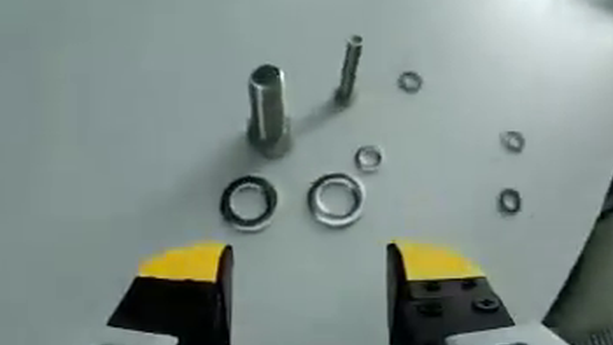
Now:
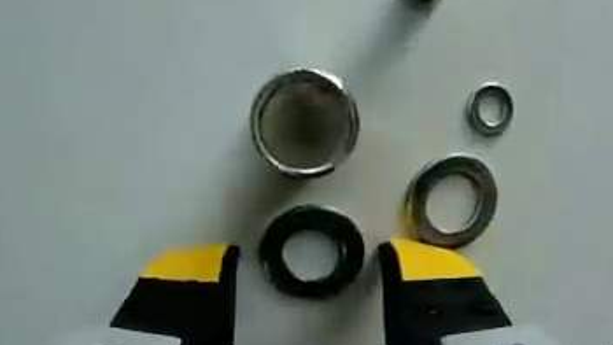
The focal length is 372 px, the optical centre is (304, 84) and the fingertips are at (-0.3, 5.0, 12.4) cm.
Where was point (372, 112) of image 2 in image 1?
[300, 147]
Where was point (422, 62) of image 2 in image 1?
[334, 131]
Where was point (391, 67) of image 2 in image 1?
[316, 130]
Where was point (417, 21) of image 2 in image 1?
[336, 113]
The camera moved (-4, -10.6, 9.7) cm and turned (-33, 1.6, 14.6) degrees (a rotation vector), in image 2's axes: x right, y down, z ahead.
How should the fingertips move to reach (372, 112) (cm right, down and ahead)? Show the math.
Match in image 1: (300, 147)
Lens distortion: small
Without the rotation = (300, 147) rotated by (33, -1.6, -14.6) degrees = (277, -74)
Parallax in y = -74 − 112 = -186 px
Pixels from centre = -74 − 84 = -158 px
Depth = (focal length × move down − pixels from centre × move ahead) ÷ parallax = (372 × (-10.6) − (-158) × 9.7) ÷ (-186) = (-3943.2 − (-1532.6)) ÷ (-186) = -2410.6 ÷ (-186) = 13.0 cm
Right of the camera = (x − centre x) × depth ÷ focal length = (372 − 304) × 13.0 ÷ 372 = 2.4 cm
Down from the camera = (y − centre y) × depth ÷ focal length = (112 − 84) × 13.0 ÷ 372 = 1.0 cm
From the fingertips = (right, down, depth) − fingertips = (2.4, 1.0, 13.0) − (-0.3, 5.0, 12.4) = (2.7, -4.0, 0.6) cm
Between the fingers? no
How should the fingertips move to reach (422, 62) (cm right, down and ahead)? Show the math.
Match in image 1: (334, 131)
Lens distortion: small
Without the rotation = (334, 131) rotated by (33, -1.6, -14.6) degrees = (308, -102)
Parallax in y = -102 − 62 = -164 px
Pixels from centre = -102 − 84 = -186 px
Depth = (focal length × move down − pixels from centre × move ahead) ÷ parallax = (372 × (-10.6) − (-186) × 9.7) ÷ (-164) = (-3943.2 − (-1804.2)) ÷ (-164) = -2139 ÷ (-164) = 13.0 cm
Right of the camera ≈ 4.3 cm
Down from the camera ≈ -0.8 cm
From the fingertips = (right, down, depth) − fingertips = (4.3, -0.8, 13.0) − (-0.3, 5.0, 12.4) = (4.6, -5.8, 0.6) cm
Between the fingers? no
